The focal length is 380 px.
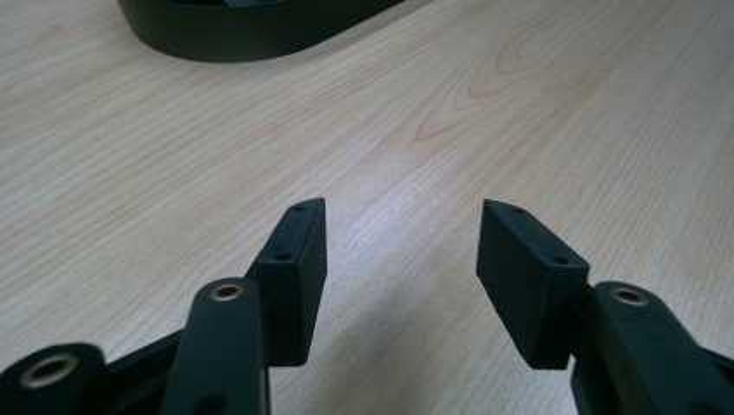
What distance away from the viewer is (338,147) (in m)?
0.174

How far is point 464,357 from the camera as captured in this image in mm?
119

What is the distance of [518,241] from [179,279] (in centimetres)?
11.4

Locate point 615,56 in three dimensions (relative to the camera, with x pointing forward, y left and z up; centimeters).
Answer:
(22.4, -14.9, 9.1)

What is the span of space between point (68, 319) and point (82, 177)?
6.6 centimetres

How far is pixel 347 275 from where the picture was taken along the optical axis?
135mm

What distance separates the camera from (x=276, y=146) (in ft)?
0.568

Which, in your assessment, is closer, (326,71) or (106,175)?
(106,175)

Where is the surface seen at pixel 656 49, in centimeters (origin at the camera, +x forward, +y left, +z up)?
(22.9, -17.8, 9.8)

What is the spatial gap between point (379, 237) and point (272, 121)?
8.3cm

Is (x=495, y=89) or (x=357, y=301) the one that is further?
(x=495, y=89)

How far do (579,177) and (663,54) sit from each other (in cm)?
13.1

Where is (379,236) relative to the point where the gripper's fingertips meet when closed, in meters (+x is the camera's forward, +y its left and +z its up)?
(0.032, 0.005, -0.003)

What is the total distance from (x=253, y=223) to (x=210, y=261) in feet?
0.070

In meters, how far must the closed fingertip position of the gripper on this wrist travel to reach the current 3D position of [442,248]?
0.036

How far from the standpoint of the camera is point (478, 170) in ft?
0.549

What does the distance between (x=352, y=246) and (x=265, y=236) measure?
0.034m

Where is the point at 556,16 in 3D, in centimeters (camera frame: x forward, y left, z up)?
(25.2, -12.8, 13.0)

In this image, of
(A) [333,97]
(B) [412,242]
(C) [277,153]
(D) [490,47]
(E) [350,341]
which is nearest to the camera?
(E) [350,341]

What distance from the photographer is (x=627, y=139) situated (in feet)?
0.593

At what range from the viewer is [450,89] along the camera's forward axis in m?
0.202

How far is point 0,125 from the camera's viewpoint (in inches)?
6.96

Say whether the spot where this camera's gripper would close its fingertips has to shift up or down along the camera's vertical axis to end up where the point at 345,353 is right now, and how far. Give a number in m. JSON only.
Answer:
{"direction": "down", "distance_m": 0.039}

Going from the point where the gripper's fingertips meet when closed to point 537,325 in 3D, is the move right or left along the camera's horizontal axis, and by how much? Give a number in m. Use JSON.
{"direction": "right", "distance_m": 0.024}

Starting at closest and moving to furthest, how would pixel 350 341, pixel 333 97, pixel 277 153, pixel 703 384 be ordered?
1. pixel 703 384
2. pixel 350 341
3. pixel 277 153
4. pixel 333 97

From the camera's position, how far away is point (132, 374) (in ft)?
0.197

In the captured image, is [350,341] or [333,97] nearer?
[350,341]
